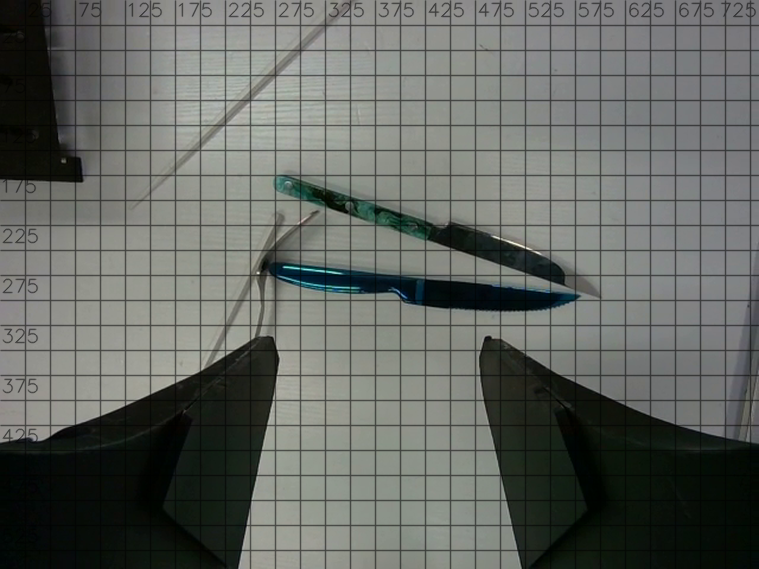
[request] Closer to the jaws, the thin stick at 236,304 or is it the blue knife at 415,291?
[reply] the blue knife
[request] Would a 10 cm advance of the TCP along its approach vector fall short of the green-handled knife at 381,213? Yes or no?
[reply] yes
